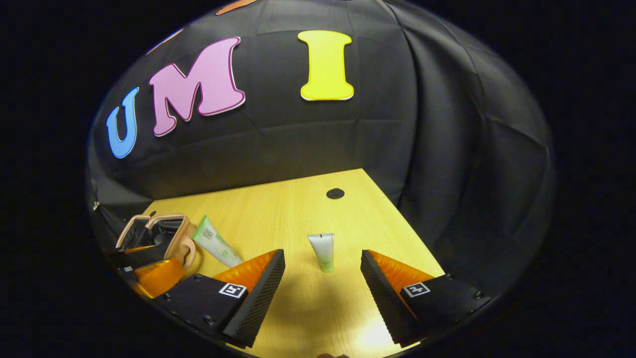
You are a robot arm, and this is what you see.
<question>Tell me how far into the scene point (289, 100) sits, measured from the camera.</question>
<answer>0.394 m or so.</answer>
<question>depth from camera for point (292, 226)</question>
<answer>0.376 m or so.</answer>
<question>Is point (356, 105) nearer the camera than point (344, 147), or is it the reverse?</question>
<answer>Point (356, 105) is closer.</answer>
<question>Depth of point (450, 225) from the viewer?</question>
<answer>0.486 m, roughly.</answer>
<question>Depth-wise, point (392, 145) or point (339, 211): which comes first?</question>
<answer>Point (339, 211), it seems.</answer>
